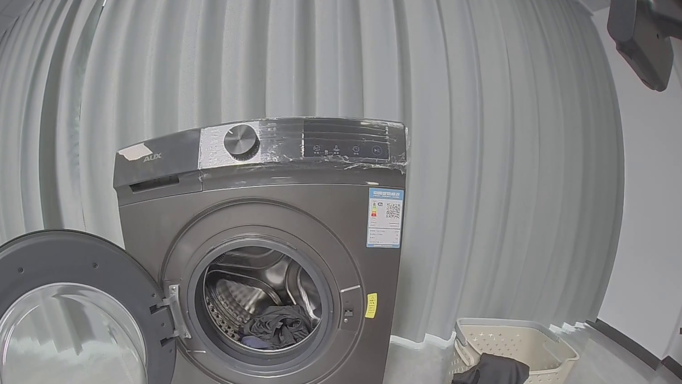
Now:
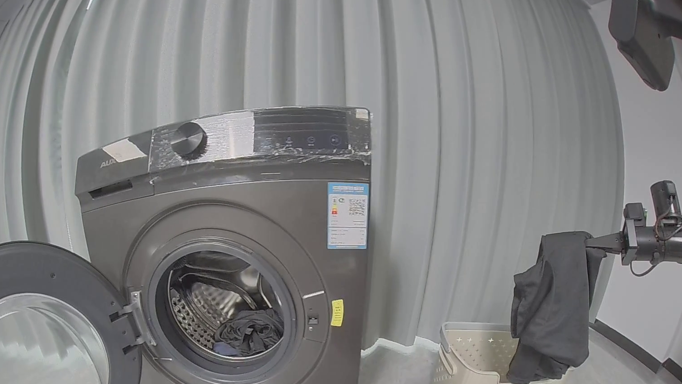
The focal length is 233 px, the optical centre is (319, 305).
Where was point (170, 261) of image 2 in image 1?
[214, 255]
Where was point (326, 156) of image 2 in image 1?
[368, 164]
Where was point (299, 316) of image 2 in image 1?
[336, 309]
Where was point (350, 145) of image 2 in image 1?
[389, 156]
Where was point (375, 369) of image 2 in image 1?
[390, 364]
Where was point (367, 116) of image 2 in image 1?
[403, 129]
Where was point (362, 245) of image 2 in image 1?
[396, 244]
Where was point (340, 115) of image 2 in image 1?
[380, 128]
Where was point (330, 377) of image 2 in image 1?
[360, 366]
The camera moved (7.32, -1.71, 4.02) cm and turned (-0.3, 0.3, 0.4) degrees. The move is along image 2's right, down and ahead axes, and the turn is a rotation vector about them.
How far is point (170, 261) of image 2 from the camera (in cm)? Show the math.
Same point in image 1: (214, 255)
Lens distortion: too large to triangulate
Estimated depth ≈ 40.0 cm
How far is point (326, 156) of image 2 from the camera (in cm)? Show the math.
Same point in image 1: (368, 164)
Lens distortion: too large to triangulate
Estimated depth ≈ 32.9 cm
